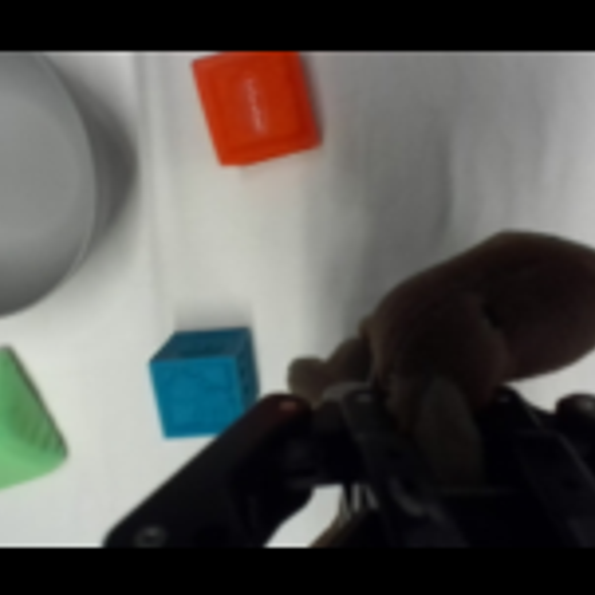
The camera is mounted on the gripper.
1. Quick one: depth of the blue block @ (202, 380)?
The camera is 30.3 centimetres from the blue block @ (202, 380).
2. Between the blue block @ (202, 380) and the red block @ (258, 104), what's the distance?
Looks like 16.6 centimetres.
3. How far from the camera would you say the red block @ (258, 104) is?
Maybe 25.5 centimetres.
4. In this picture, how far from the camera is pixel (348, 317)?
The depth is 33.3 centimetres.
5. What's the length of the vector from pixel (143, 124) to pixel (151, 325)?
Straight line: 13.6 centimetres.
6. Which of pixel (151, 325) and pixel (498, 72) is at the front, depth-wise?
The nearer one is pixel (498, 72).
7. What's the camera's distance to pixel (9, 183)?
Its depth is about 33.2 centimetres.
